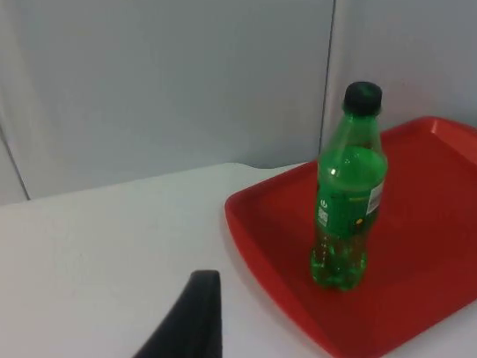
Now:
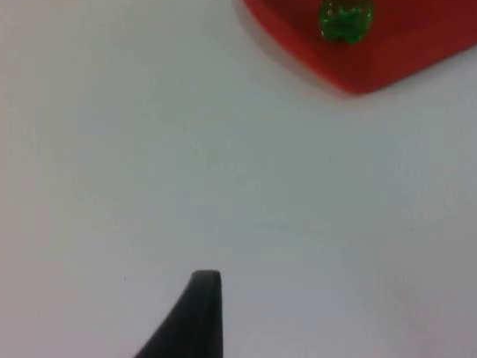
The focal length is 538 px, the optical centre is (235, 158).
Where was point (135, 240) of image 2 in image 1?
out of view
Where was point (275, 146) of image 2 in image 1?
out of view
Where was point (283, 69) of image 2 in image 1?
[274, 323]
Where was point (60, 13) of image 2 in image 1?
[38, 234]
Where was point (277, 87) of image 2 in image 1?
[268, 348]
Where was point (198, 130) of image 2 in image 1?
out of view
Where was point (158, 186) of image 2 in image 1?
out of view
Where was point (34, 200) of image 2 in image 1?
out of view
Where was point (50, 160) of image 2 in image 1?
out of view
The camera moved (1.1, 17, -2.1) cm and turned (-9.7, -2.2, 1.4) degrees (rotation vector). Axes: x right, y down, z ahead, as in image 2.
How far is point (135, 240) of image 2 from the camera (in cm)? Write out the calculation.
In image 1: out of view, so can't triangulate
Depth ≈ 46.7 cm
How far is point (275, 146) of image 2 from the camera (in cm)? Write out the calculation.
In image 1: out of view, so can't triangulate
Depth ≈ 52.4 cm
